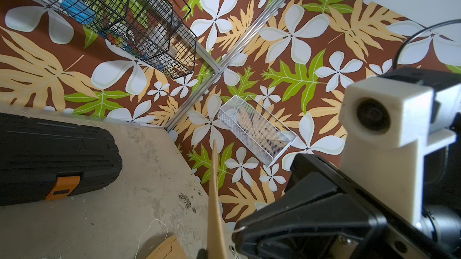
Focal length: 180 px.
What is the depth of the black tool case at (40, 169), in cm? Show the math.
Real size ≈ 13.6 cm
Edges: (40, 119), (40, 200)
Apparent size = 200 − 119 = 81 px
Distance = focal length × real size ÷ apparent size = 180 × 13.6 ÷ 81 = 30.2 cm
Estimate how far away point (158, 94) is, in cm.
70.7
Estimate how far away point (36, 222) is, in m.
0.281
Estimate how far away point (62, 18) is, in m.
0.364
